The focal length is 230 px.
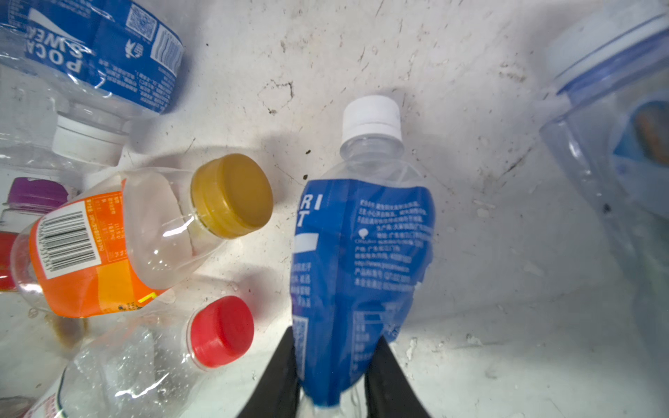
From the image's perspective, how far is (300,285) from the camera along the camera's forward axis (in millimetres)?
80

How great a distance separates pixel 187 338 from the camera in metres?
0.125

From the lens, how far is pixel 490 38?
0.126 m

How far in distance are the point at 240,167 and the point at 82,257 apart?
0.398ft

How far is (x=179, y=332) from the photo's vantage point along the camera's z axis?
13.6 cm

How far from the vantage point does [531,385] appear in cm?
12.0

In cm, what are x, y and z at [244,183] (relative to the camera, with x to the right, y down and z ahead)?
(-4.2, -0.9, 11.5)

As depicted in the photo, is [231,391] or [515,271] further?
[231,391]

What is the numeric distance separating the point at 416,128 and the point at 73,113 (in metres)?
0.198

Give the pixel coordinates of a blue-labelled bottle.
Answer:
[361,246]

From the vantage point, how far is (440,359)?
130 mm

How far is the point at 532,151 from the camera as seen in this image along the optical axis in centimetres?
12.1

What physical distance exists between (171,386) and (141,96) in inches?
6.02

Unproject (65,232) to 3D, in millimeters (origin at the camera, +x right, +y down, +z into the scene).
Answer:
(-159, 17, 140)

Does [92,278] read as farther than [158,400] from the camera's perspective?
Yes

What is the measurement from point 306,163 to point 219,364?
11.5 centimetres

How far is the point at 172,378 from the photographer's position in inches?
4.83

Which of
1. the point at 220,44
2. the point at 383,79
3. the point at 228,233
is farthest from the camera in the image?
the point at 220,44
